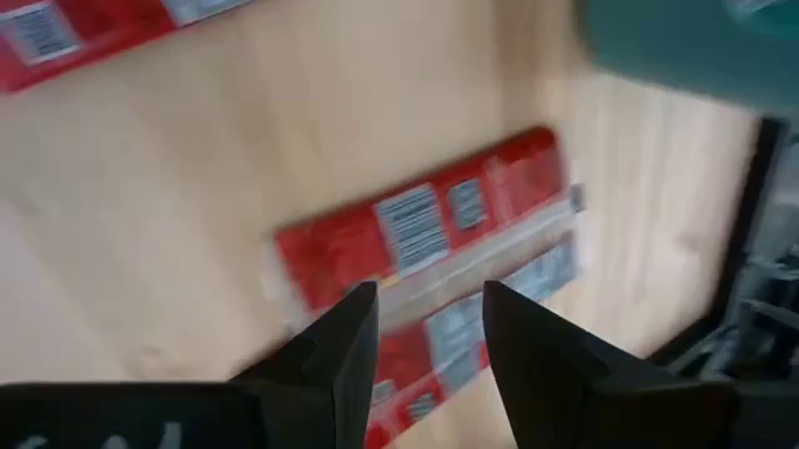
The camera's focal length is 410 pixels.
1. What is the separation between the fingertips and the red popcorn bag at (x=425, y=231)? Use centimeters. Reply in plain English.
Measured at the fingertips, my distance to the red popcorn bag at (x=425, y=231) is 9.5 centimeters.
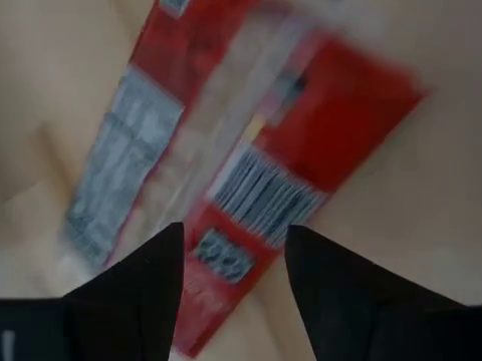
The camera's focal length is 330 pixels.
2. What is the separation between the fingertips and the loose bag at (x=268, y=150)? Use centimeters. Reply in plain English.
Measured at the fingertips, my distance to the loose bag at (x=268, y=150) is 3.5 centimeters.
